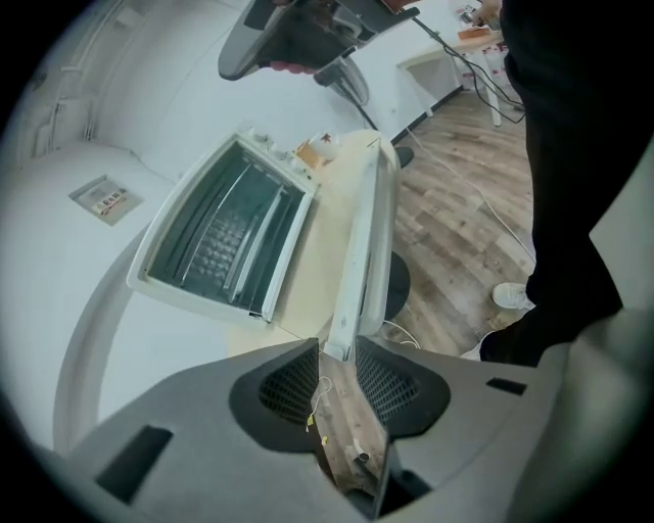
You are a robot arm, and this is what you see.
How distant is the oven located at 220,240 from pixel 439,257? -> Roughly 1.085 m.
How distant is pixel 290,300 from pixel 238,231? -> Roughly 0.343 m.
How distant is pixel 311,230 from pixel 272,146? -> Roughly 0.230 m.
How distant is pixel 325,208 from pixel 216,181? -> Roughly 0.256 m.
